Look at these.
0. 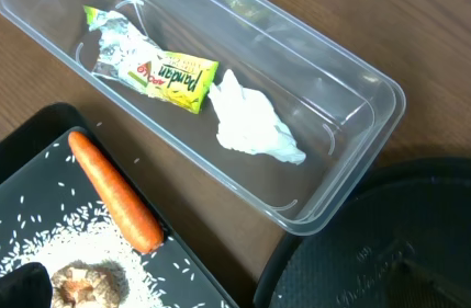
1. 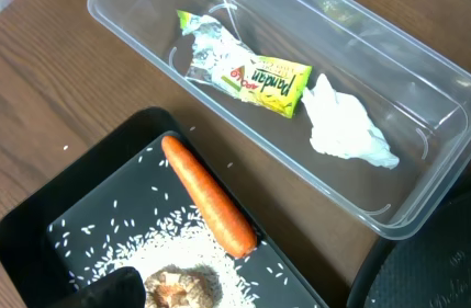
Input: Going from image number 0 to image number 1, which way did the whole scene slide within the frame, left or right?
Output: right
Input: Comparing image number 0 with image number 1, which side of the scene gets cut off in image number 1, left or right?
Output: right
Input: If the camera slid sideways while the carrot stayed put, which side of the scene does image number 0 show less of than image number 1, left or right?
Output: left
